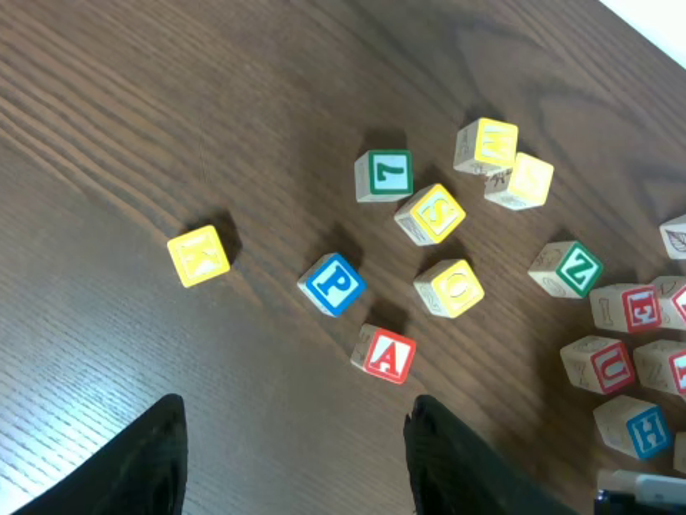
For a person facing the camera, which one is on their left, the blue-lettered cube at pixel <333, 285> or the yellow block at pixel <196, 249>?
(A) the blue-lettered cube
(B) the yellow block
(A) the blue-lettered cube
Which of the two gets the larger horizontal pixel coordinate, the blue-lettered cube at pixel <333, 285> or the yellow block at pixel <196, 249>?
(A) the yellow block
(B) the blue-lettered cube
(B) the blue-lettered cube
